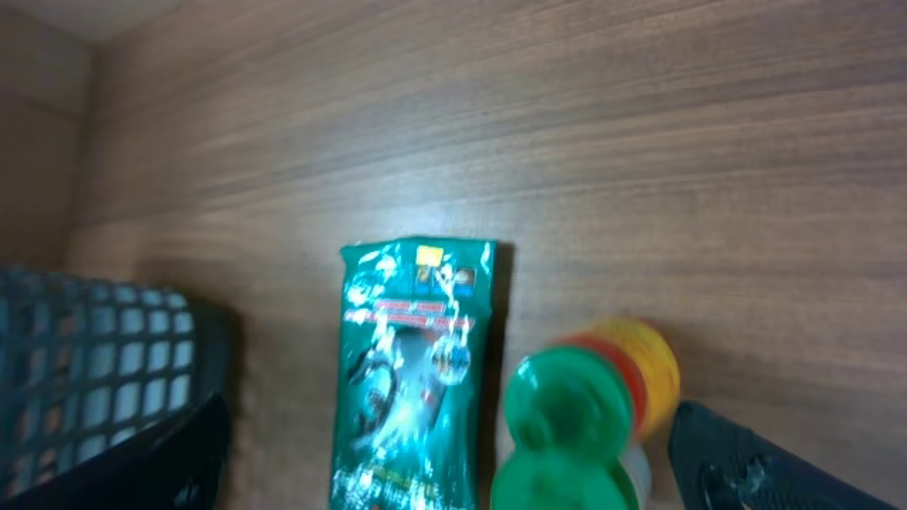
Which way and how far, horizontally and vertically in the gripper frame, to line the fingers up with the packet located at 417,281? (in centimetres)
2.5 centimetres left and 8.8 centimetres down.
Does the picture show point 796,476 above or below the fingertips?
Below.
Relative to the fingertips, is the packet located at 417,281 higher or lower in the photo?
Higher.
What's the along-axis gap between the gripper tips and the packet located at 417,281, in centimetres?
Roughly 22.8 centimetres.
